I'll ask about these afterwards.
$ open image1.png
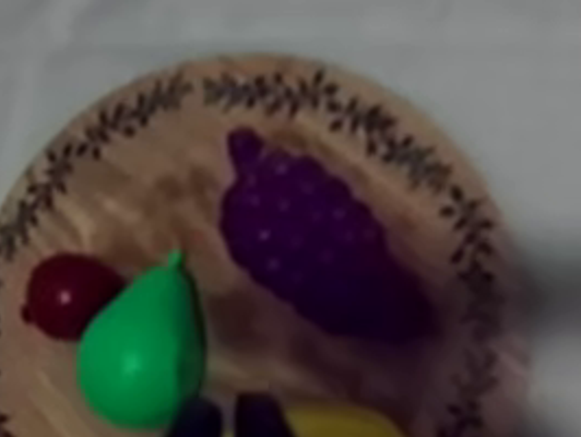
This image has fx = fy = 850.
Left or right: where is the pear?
left

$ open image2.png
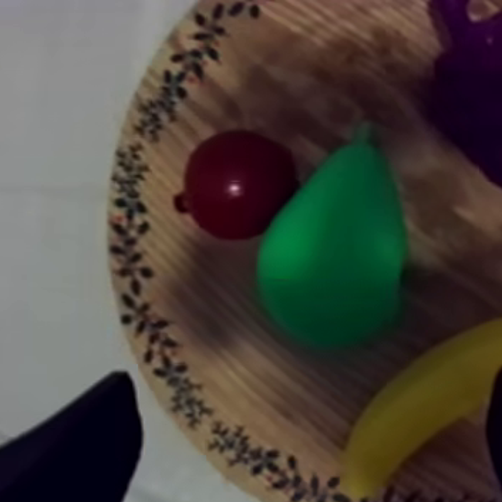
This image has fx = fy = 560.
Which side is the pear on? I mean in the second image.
right

